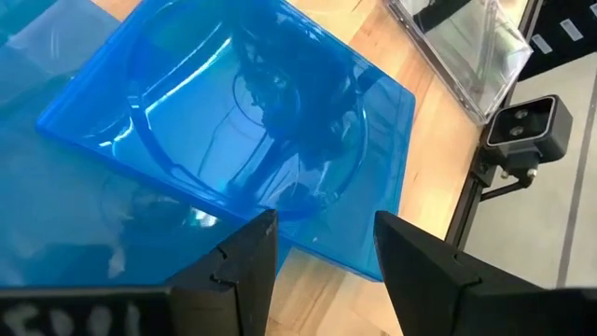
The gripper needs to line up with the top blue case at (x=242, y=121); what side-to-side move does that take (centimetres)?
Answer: left: 4.1
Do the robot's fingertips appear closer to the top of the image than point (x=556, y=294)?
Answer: yes
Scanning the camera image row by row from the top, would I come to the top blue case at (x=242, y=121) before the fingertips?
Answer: yes
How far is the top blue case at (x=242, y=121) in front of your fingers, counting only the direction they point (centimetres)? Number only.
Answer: 5.8
